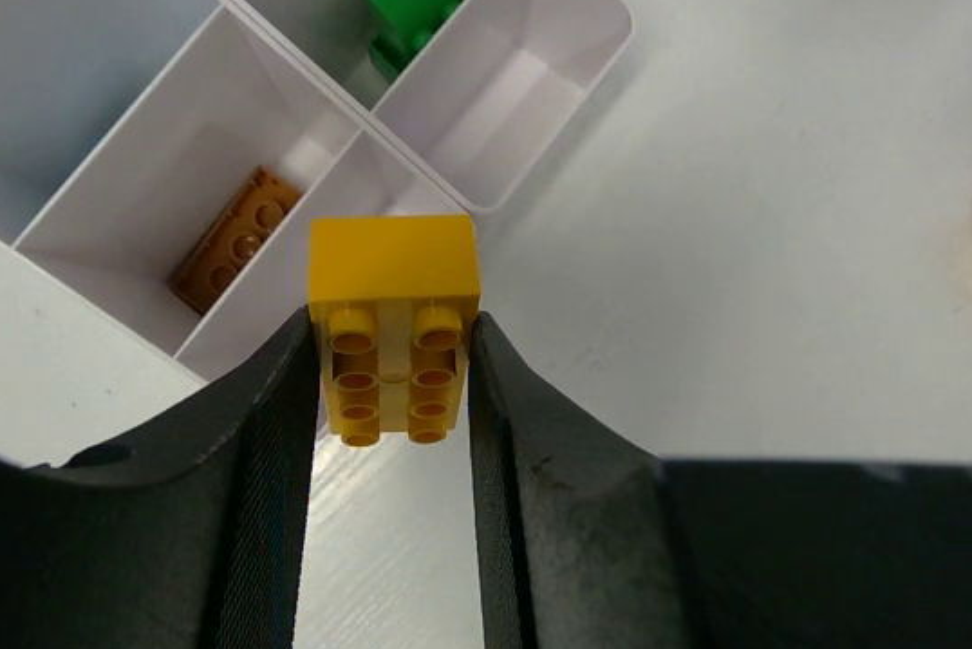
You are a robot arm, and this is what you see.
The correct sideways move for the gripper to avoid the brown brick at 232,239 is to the right.
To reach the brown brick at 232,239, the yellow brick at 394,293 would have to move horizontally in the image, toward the left.
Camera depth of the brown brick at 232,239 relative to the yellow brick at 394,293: farther.
